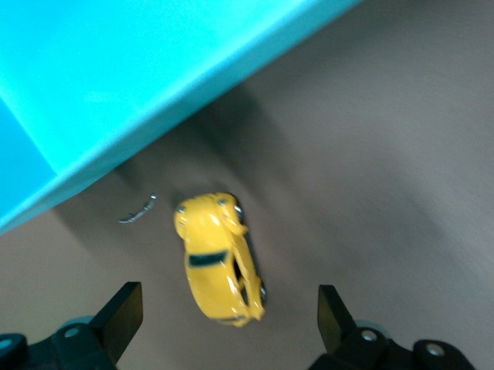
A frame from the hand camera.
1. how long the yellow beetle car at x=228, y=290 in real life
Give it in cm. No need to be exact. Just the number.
10
